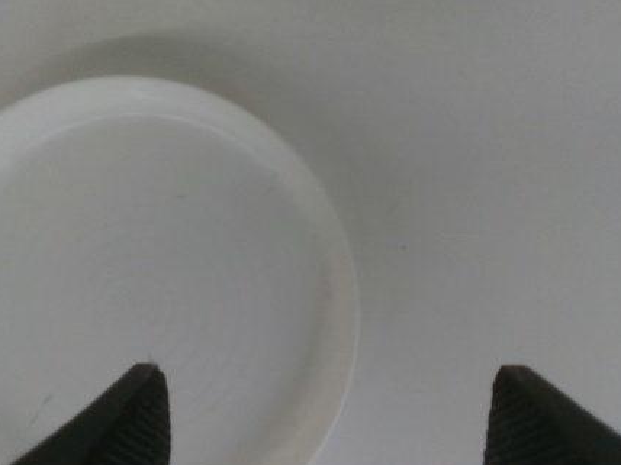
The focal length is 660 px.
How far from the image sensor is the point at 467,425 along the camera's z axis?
0.277 metres

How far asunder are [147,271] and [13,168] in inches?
2.89

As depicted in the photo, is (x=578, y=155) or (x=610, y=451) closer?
(x=610, y=451)

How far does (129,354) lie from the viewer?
28.0cm

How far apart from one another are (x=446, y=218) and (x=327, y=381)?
8.5 cm

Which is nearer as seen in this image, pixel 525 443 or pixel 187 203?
pixel 525 443

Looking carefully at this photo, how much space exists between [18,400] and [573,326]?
23.9 centimetres

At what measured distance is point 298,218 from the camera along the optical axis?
27.8 centimetres

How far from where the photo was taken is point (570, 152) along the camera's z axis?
278 millimetres

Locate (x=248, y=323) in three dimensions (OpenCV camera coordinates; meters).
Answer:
(-0.026, 0.039, 0.281)

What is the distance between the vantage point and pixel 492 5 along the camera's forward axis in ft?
0.918

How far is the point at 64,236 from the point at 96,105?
58 millimetres

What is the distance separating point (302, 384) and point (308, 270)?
49 mm

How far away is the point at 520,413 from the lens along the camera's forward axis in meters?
0.102

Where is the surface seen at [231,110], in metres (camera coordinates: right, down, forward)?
(-0.034, -0.052, 0.278)

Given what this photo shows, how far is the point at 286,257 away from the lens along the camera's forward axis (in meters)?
0.278

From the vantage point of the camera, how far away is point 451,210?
0.911 feet

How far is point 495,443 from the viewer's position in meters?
0.114

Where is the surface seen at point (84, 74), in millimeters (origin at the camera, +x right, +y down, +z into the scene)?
(-97, -68, 282)

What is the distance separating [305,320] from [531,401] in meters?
0.182
